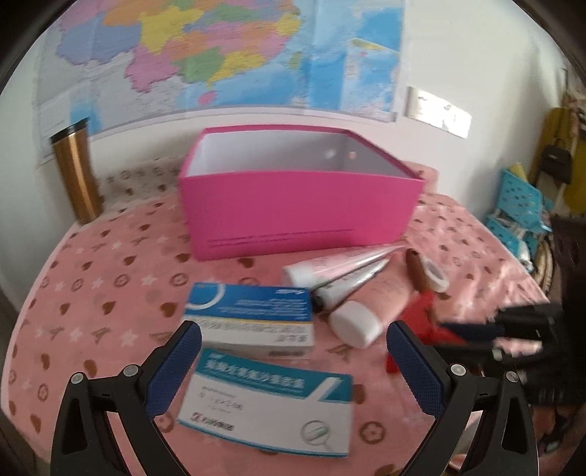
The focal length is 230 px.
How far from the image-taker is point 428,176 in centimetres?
50.4

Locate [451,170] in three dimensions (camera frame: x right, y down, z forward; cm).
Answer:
(48.6, -26.8, 53.6)

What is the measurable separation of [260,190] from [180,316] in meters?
0.142

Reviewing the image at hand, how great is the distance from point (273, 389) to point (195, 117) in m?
0.458

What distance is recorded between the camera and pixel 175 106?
0.321 metres

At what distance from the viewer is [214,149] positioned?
367 mm

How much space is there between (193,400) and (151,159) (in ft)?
1.505

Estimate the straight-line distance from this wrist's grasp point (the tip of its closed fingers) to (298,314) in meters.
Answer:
0.050

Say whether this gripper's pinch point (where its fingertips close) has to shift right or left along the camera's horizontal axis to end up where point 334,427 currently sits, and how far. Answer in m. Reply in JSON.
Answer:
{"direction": "right", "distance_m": 0.028}

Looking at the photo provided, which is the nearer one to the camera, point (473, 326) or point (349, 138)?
point (473, 326)

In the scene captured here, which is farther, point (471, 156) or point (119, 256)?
point (471, 156)

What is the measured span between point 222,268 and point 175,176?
0.278 meters

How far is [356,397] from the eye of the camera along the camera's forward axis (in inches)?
5.83

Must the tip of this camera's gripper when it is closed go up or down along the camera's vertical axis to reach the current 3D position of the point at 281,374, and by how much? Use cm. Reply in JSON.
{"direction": "down", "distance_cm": 4.9}

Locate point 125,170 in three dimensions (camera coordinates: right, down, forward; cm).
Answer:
(-35.2, -18.2, 34.7)

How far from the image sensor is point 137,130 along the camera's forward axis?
1.068 feet

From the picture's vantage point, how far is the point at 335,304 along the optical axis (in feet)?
0.668

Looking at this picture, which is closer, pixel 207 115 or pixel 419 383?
pixel 419 383

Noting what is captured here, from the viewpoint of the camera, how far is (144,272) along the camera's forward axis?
0.733 feet

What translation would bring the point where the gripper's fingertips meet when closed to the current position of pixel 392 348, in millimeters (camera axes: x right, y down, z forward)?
(50, 11, -32)

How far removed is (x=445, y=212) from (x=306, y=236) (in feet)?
1.211

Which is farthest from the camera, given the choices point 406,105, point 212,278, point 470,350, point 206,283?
point 406,105

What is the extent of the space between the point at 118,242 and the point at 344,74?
0.511m

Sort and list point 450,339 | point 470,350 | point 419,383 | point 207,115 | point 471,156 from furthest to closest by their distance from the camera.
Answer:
point 471,156
point 207,115
point 450,339
point 470,350
point 419,383

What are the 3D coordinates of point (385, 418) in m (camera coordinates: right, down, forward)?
(0.072, 0.126, 0.133)

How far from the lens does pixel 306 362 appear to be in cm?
17.1

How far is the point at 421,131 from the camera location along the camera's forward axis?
0.446 meters
